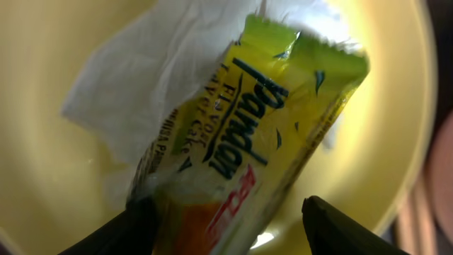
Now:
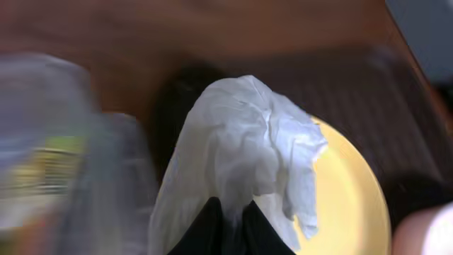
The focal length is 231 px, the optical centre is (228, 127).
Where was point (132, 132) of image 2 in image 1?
out of view
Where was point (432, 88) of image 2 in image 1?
out of view
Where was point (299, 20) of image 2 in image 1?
out of view
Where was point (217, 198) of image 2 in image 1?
on the gripper
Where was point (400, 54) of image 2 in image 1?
out of view
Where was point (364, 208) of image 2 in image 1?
[383, 71]
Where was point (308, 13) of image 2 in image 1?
out of view
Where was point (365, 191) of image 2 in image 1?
[387, 32]
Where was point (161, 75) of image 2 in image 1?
out of view
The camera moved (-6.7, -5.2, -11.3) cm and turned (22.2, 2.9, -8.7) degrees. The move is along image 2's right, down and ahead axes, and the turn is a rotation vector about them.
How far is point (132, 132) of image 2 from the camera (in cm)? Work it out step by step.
Match in image 1: out of view, so can't triangulate
Estimated depth ≈ 22.5 cm
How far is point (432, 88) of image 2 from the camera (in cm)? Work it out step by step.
Match in image 1: out of view, so can't triangulate
Estimated depth ≈ 28.3 cm
